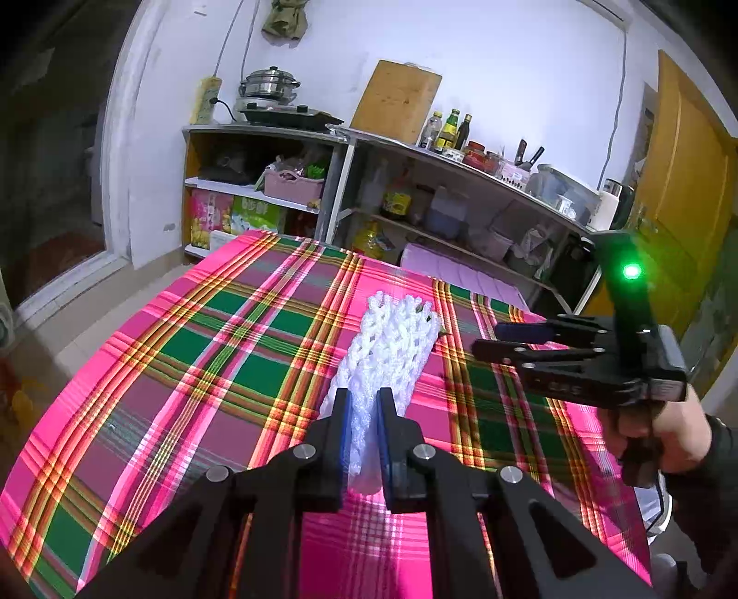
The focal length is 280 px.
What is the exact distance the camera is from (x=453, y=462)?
71 mm

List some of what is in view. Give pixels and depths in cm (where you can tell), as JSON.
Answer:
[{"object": "white foam fruit net", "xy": [388, 349]}, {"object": "pink plaid tablecloth", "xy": [185, 368], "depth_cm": 19.3}, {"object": "yellow door", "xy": [681, 184]}]

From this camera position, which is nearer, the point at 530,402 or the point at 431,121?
the point at 530,402

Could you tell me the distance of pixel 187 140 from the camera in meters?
0.832

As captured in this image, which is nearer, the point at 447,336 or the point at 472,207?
the point at 447,336

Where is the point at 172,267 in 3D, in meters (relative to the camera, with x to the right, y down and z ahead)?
(-0.928, -0.263, 1.115)

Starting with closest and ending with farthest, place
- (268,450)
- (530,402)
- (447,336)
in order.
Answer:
(268,450), (530,402), (447,336)

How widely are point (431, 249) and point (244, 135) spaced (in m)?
0.976

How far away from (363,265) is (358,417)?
338mm

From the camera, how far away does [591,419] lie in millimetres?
267

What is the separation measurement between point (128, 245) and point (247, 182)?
1.891 feet

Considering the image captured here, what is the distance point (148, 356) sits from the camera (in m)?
0.187

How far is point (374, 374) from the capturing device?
13.0cm

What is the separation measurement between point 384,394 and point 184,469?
0.138 m

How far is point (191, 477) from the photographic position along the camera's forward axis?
13.1 cm

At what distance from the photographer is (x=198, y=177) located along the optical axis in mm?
986

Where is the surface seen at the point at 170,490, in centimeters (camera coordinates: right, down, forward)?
(-11.8, 10.1, 11.7)

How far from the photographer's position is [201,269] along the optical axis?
308 millimetres
